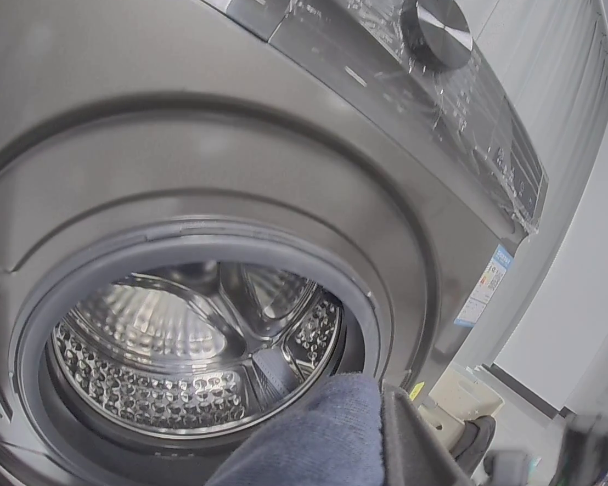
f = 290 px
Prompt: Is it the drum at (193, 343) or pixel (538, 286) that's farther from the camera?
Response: Pixel (538, 286) is the more distant one.

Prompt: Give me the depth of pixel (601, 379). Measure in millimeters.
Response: Approximately 1338 mm.

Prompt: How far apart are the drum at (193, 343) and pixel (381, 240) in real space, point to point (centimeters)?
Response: Roughly 45 cm.

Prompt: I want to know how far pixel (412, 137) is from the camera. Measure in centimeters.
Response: Roughly 18 cm from the viewpoint.

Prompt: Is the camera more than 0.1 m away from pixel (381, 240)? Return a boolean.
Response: true

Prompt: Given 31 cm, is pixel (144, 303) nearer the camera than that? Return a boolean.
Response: false

